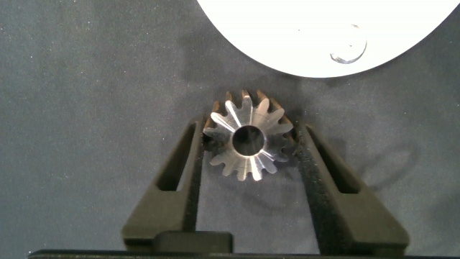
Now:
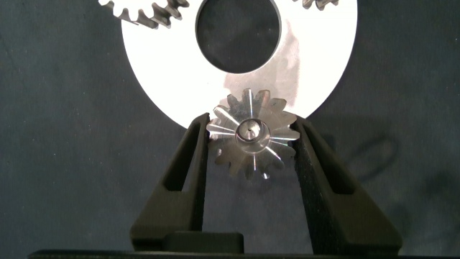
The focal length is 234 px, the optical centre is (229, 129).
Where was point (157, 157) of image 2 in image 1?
[179, 86]
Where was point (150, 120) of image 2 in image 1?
[179, 31]
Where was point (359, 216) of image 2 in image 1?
on the gripper
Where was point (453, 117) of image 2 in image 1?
out of view
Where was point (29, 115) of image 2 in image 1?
out of view
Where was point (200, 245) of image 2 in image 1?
on the gripper
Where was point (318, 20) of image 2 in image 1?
out of view
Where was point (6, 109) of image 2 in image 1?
out of view
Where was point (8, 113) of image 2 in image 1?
out of view
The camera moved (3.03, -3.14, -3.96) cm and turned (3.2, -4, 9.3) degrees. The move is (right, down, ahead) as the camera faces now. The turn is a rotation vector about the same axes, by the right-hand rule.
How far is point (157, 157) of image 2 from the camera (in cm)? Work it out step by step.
In image 1: (179, 86)
Lens distortion: small
Without the rotation = (179, 86) rotated by (-3.2, 4, -9.3) degrees = (191, 107)
Shift in y = 107 - 157 = -50 px
Pixels from centre = 107 - 129 = -22 px
Depth = (focal length * move down - pixels from centre * move ahead) / shift = (234 * (-3.14) - (-22) * (-3.96)) / (-50) = (-734.76 - 87.12) / (-50) = -821.88 / (-50) = 16.4 cm
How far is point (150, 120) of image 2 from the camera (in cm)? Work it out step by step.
In image 1: (179, 31)
Lens distortion: small
Without the rotation = (179, 31) rotated by (-3.2, 4, -9.3) degrees = (183, 55)
Shift in y = 55 - 120 = -65 px
Pixels from centre = 55 - 129 = -74 px
Depth = (focal length * move down - pixels from centre * move ahead) / shift = (234 * (-3.14) - (-74) * (-3.96)) / (-65) = (-734.76 - 293.04) / (-65) = -1027.8 / (-65) = 15.8 cm
